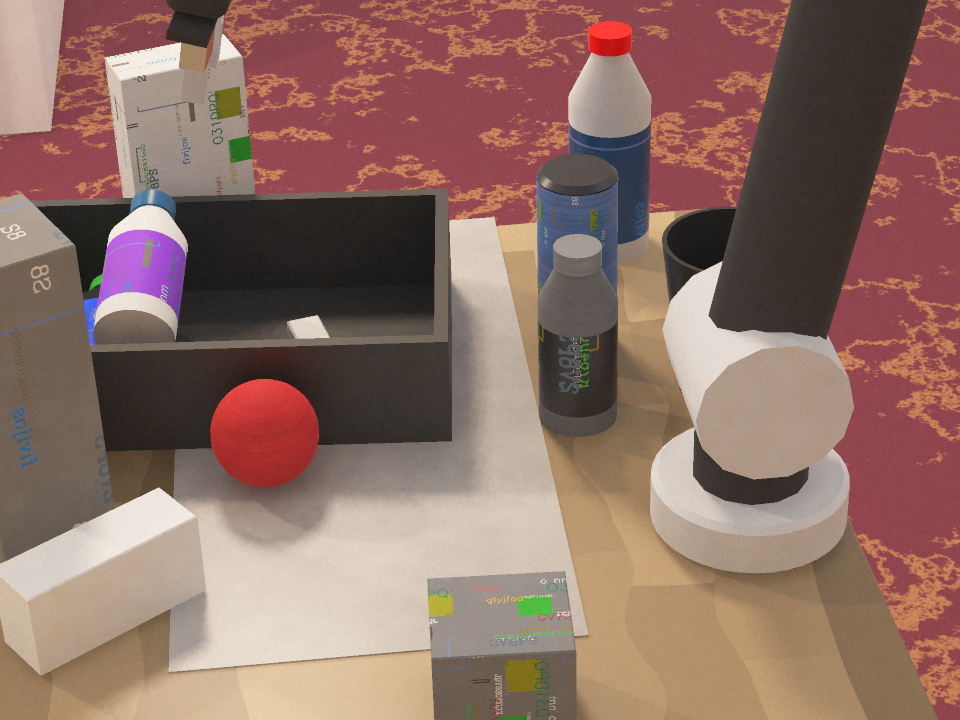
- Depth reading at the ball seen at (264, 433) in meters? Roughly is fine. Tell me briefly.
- The ball seen at (264, 433) sits about 1.3 meters away.
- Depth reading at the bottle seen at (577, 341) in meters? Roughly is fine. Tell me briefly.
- The bottle seen at (577, 341) sits about 1.3 meters away.
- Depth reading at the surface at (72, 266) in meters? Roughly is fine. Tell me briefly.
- The surface at (72, 266) sits about 1.2 meters away.
